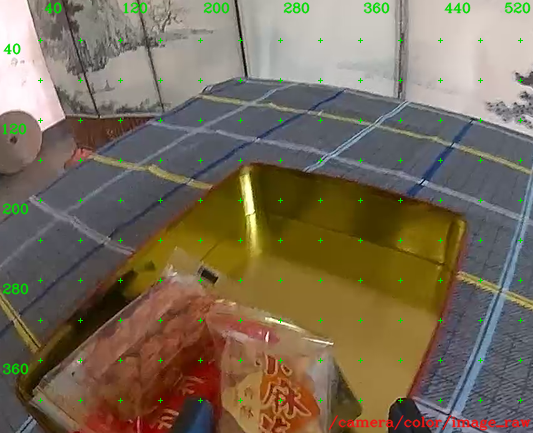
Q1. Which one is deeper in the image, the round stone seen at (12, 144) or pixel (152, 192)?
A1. round stone seen at (12, 144)

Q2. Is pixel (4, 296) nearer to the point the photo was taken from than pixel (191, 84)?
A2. yes

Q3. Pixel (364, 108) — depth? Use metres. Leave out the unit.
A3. 0.529

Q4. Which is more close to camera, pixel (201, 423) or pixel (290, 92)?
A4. pixel (201, 423)

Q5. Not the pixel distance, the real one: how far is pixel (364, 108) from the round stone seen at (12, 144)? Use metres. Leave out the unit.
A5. 2.746

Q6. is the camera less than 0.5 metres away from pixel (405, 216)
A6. yes

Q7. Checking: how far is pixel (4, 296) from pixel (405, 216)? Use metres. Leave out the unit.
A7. 0.354

